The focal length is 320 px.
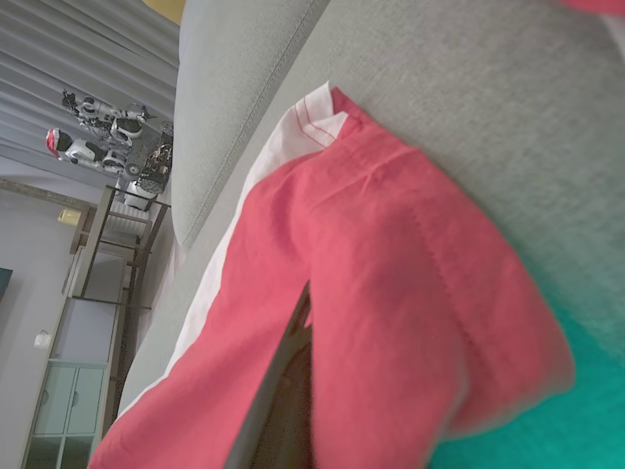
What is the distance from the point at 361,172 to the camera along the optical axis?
0.106 m

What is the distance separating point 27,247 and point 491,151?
3537 millimetres

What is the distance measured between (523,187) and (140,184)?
11.384ft

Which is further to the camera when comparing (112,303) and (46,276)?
(46,276)

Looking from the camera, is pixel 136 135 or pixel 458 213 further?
pixel 136 135

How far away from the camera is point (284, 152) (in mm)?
142

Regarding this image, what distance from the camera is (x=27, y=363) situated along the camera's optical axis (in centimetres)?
204.8

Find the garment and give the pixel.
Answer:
(404, 261)

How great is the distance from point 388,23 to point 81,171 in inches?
164.44

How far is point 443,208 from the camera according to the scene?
0.279 feet

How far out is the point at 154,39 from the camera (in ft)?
10.037

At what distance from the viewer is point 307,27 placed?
412mm

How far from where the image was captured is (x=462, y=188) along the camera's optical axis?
94 millimetres

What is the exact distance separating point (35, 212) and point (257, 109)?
11.511 ft

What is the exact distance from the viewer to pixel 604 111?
0.232ft

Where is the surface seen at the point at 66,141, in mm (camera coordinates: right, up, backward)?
(-2339, 879, -3162)

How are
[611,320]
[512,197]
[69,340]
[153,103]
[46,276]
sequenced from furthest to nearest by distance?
[153,103], [46,276], [69,340], [512,197], [611,320]

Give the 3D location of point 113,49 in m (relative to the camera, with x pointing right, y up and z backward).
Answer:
(-1.781, 1.659, -3.023)
